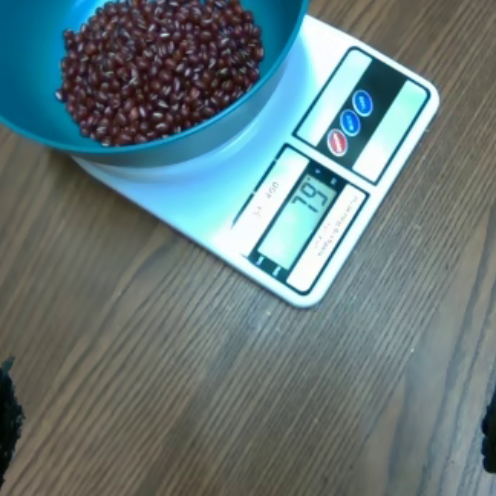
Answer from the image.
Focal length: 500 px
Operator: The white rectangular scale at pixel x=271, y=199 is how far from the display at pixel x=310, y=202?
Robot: 2.1 cm.
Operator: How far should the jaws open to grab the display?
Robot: 2.1 cm.
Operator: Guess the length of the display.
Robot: 5.1 cm.
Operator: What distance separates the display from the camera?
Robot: 27.6 cm.
